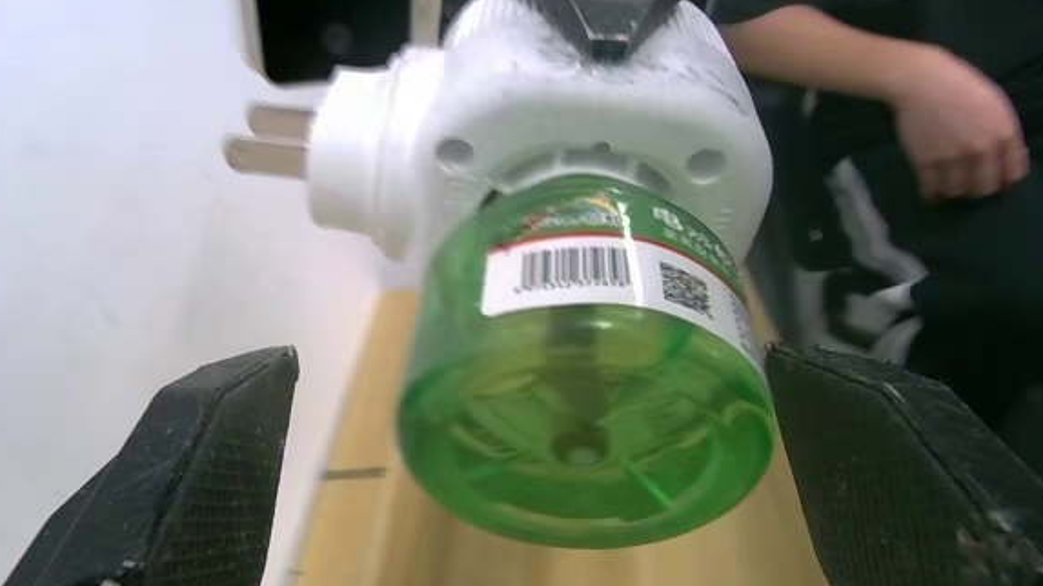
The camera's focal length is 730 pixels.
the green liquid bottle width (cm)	4.6
